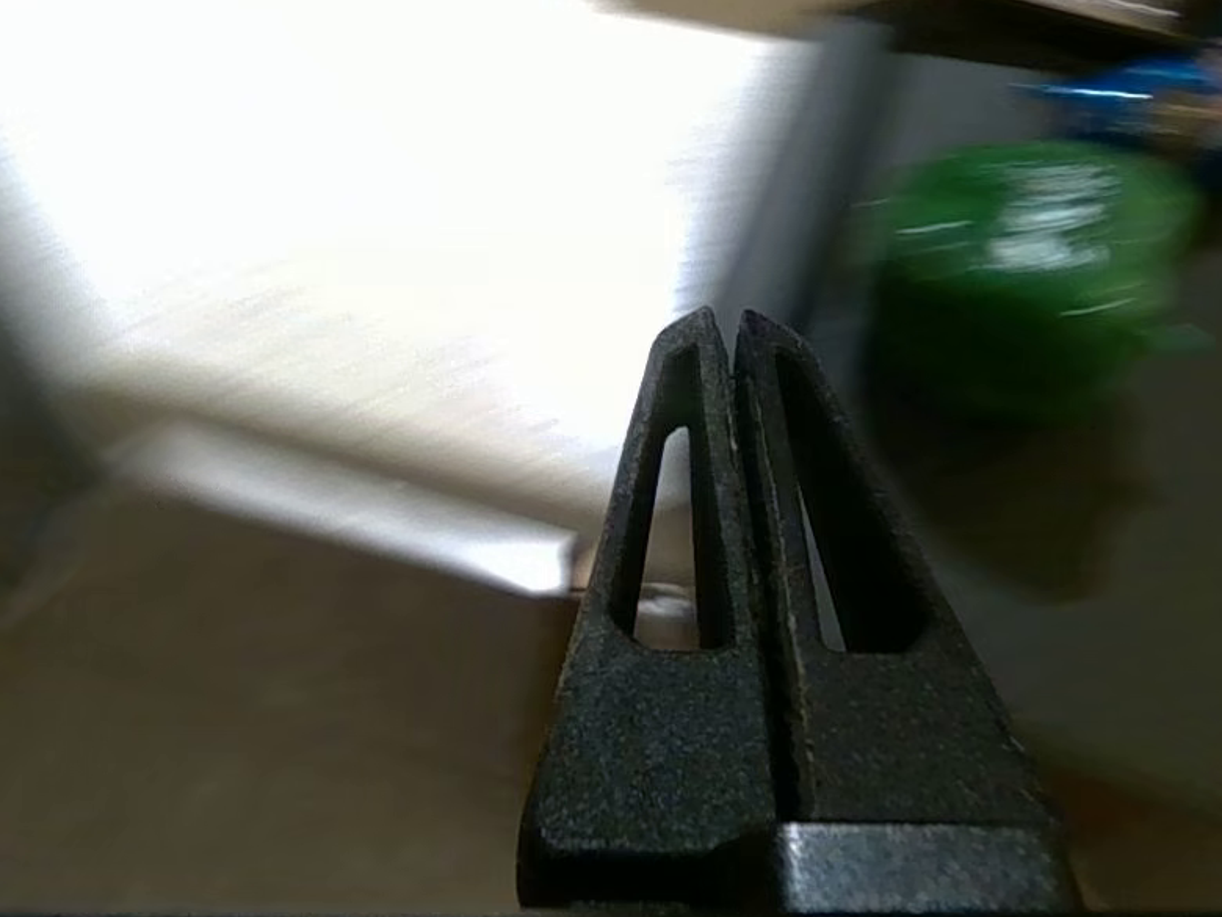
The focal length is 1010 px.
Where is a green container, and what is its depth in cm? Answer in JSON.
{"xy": [1031, 262], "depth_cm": 26.1}
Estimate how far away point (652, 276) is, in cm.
34.3
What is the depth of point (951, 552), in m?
0.289
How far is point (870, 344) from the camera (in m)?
0.319
